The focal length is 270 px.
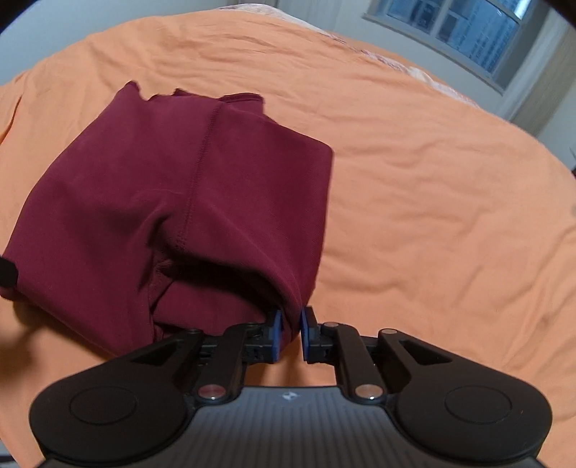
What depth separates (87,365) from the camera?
0.138 meters

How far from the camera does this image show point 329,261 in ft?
0.725

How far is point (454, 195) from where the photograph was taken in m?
0.300

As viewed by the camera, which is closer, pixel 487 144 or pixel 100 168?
pixel 100 168

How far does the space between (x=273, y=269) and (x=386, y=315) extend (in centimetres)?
12.2

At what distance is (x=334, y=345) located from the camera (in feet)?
0.300

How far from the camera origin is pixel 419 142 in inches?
13.52

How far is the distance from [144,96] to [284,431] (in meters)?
0.418

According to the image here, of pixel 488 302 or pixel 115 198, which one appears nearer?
pixel 115 198

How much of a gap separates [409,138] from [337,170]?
0.162m

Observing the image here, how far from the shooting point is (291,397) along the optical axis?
0.056 meters

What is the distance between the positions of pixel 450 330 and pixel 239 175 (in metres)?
0.223

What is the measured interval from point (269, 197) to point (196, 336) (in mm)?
125

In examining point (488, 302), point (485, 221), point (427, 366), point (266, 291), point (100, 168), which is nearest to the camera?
point (427, 366)

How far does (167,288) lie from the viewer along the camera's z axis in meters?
0.147

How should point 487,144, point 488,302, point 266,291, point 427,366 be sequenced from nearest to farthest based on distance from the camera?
1. point 427,366
2. point 266,291
3. point 488,302
4. point 487,144

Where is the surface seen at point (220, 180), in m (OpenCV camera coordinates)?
(-0.051, -0.052, 0.184)

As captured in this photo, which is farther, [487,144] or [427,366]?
[487,144]

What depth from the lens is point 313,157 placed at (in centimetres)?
20.6

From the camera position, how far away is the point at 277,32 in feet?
1.382

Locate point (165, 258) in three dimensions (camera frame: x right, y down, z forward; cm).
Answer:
(-7.7, 0.3, 15.0)

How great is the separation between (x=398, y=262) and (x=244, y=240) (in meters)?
0.155

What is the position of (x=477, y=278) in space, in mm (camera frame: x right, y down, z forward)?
(200, 27, 238)
